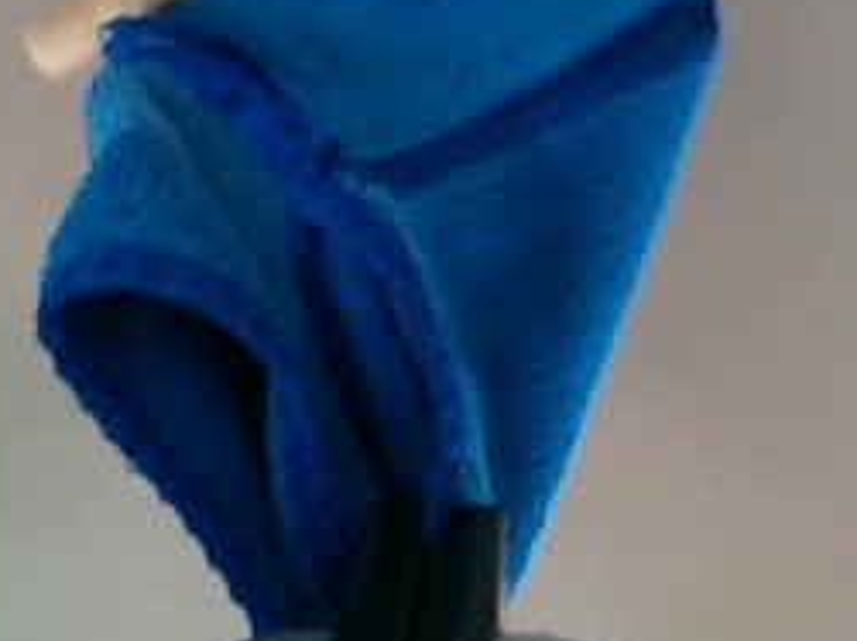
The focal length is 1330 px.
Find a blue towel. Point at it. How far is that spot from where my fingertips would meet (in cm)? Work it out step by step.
Where the fingertips would meet: pixel (431, 633), depth ≈ 16.4 cm
Blue towel: pixel (354, 238), depth ≈ 16.1 cm
Ahead = object depth - fingertip depth = 16.1 - 16.4 = -0.3 cm
Right of the fingertips ≈ -0.9 cm
Down from the fingertips ≈ -4.9 cm
Total distance = √(ahead² + right² + down²) = √((-0.3)² + (-0.9)² + (-4.9)²) = 5.0 cm
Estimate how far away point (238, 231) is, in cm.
16.1
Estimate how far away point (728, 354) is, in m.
0.535
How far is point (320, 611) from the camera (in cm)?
15.3
